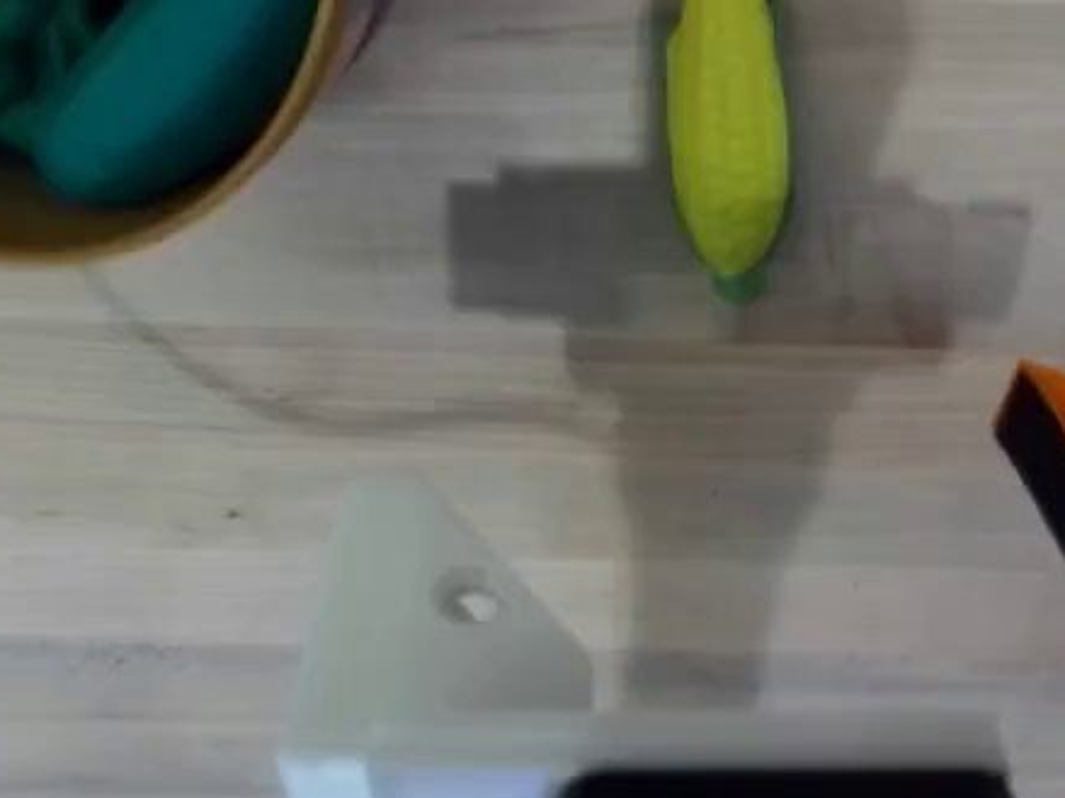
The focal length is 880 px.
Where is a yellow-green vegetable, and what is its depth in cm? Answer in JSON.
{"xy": [729, 120], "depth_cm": 23.6}
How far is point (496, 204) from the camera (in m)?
0.282
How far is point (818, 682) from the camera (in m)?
0.346
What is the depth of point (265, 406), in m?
0.305
